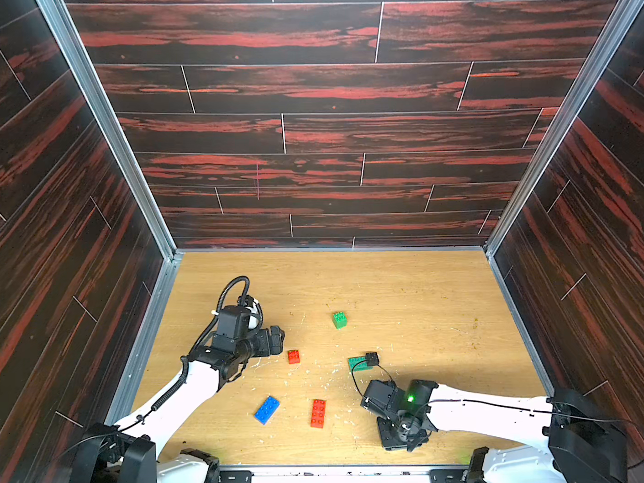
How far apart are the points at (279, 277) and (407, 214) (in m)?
0.484
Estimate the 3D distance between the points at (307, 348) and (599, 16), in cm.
102.7
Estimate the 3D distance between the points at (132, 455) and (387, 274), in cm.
92.2
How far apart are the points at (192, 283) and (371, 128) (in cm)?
76.3
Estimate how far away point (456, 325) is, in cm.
102.6
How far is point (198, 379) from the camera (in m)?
0.600
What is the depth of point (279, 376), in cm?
92.4
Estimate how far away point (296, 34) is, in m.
0.732
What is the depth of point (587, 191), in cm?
81.4
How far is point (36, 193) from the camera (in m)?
0.668
